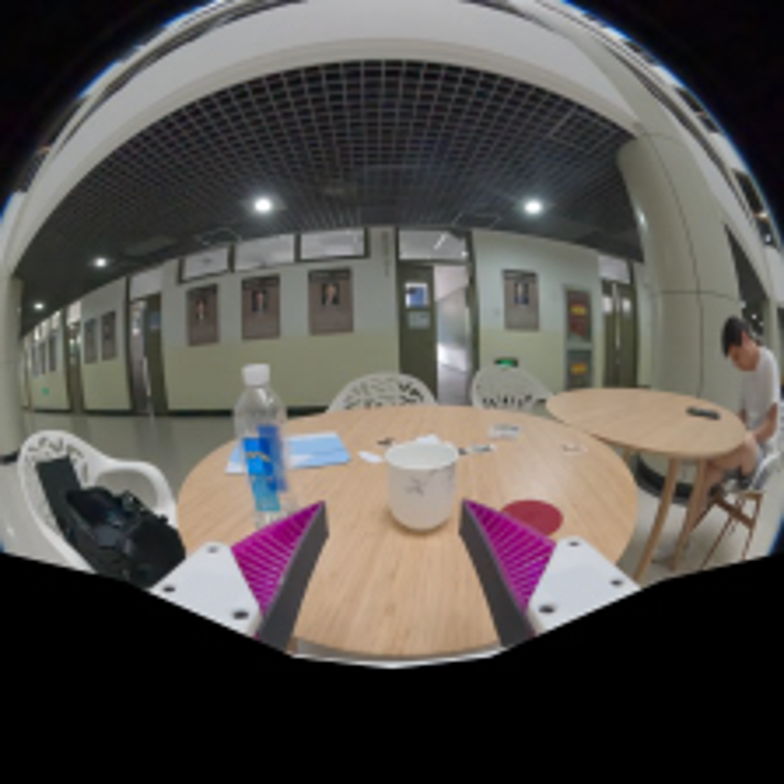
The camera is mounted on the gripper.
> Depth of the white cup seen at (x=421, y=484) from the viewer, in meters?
It's about 0.349 m away.
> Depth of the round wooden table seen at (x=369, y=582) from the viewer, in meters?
It's about 0.280 m away.
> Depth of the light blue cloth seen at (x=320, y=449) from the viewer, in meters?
It's about 0.691 m away.
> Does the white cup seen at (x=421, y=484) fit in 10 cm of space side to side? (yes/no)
Yes.
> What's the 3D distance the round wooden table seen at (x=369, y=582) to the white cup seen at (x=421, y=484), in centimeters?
Best guess: 13.1 cm.
